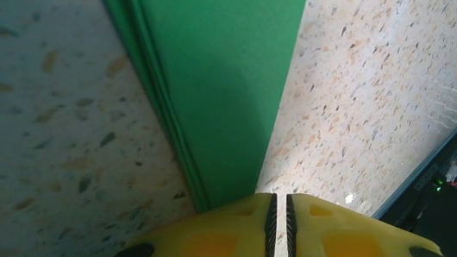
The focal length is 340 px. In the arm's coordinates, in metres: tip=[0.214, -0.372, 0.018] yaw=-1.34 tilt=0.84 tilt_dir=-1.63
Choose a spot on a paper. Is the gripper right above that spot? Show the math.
Paper: at (215, 9)
Going straight down, the gripper lands at: (261, 192)
Offset right in the image ≈ -0.007 m
Offset up in the image ≈ 0.061 m
Image right, in the arm's axes = (cos(yaw), sin(yaw)) = (cos(-1.34), sin(-1.34)) = (0.229, -0.973)
Image up, in the arm's axes = (-sin(yaw), cos(yaw)) = (0.973, 0.229)
Move = offset right × image right + offset up × image up = -0.007 × (0.229, -0.973) + 0.061 × (0.973, 0.229) = (0.058, 0.021) m
Goal = tip + move = (0.214, -0.372) + (0.058, 0.021) = (0.272, -0.351) m
Distance to move = √(0.058² + 0.021²) = 0.062 m
Lined up (within 0.02 m)? 0.062 ≥ 0.02, so no
